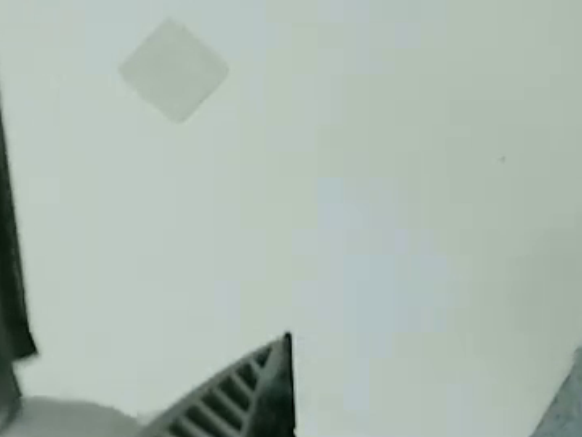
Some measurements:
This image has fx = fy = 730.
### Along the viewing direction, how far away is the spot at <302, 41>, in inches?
20.1 in

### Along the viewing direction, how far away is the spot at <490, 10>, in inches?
20.9 in

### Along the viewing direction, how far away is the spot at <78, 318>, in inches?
18.8 in

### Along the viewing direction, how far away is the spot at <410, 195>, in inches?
20.1 in

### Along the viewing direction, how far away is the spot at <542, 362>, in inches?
19.9 in

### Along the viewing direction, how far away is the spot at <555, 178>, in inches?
20.6 in

